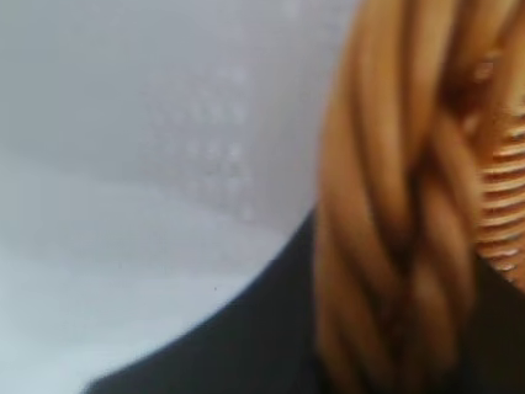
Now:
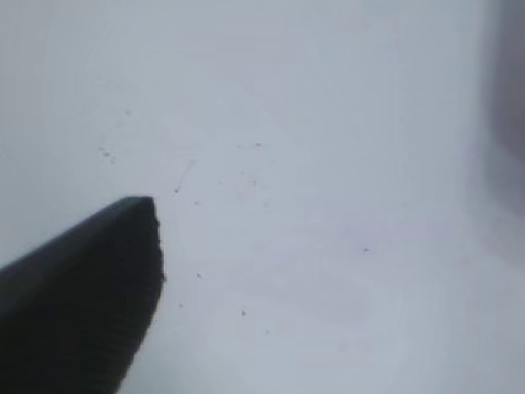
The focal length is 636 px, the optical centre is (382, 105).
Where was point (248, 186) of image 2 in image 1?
out of view
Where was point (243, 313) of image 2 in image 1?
out of view
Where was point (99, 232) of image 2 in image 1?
on the gripper
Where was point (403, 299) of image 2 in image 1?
out of view
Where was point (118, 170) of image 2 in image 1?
out of view
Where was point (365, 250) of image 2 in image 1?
out of view
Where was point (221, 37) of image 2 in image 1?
out of view
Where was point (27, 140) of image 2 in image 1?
out of view
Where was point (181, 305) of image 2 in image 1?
out of view
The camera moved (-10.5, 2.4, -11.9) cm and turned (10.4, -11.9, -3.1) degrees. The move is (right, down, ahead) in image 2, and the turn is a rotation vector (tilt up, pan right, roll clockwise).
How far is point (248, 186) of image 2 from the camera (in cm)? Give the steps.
In image 1: out of view, so can't triangulate
Estimated depth ≈ 27.8 cm
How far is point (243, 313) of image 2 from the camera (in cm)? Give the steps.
In image 1: out of view, so can't triangulate
Estimated depth ≈ 29.5 cm
